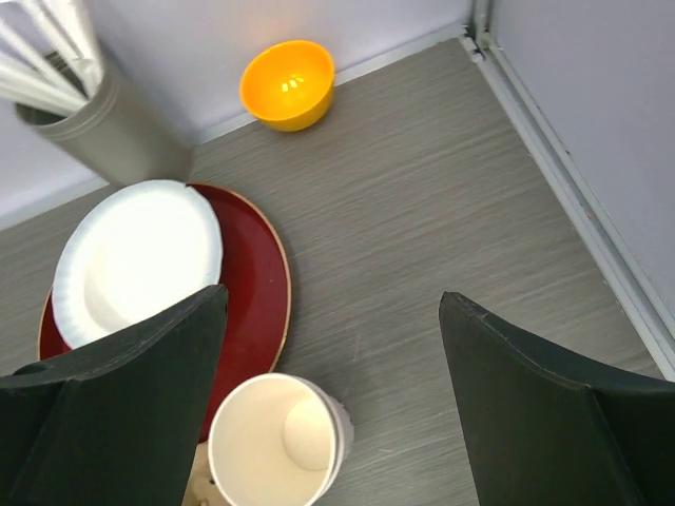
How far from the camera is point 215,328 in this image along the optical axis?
0.454ft

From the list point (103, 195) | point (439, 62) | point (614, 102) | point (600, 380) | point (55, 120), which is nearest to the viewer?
point (600, 380)

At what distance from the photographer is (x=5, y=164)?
1.720 feet

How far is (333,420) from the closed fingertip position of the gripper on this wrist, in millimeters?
152

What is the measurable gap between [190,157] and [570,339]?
0.47 m

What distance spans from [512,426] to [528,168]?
0.39 meters

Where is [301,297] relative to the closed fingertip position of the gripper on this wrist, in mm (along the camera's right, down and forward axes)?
(-37, 29, 282)

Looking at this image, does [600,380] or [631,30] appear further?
[631,30]

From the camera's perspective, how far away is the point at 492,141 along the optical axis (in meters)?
0.44

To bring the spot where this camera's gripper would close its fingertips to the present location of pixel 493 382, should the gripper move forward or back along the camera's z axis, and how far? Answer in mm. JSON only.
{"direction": "back", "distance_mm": 50}

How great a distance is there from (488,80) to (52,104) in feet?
1.55

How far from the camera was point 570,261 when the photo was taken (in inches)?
15.17

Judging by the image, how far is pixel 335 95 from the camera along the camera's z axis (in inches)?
20.10

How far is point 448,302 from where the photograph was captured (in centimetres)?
14.1

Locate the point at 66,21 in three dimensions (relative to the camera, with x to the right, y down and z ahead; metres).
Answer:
(-0.237, -0.201, 0.355)

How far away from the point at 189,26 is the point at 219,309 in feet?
1.35

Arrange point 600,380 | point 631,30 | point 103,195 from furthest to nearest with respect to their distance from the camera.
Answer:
1. point 103,195
2. point 631,30
3. point 600,380

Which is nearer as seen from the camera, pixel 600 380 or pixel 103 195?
pixel 600 380

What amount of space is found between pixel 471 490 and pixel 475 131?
35.3 cm

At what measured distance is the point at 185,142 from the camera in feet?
1.72

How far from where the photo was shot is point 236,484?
272 millimetres

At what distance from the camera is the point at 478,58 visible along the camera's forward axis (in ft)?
1.62

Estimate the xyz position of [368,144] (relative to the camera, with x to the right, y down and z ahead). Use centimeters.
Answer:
(3.4, -12.4, 47.6)

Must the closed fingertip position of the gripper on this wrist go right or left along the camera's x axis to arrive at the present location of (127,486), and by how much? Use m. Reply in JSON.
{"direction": "left", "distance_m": 0.040}

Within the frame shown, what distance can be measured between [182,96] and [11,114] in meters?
0.19

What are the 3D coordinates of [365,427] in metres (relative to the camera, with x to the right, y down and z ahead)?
(0.024, 0.160, 0.376)

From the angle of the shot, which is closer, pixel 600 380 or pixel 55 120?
pixel 600 380
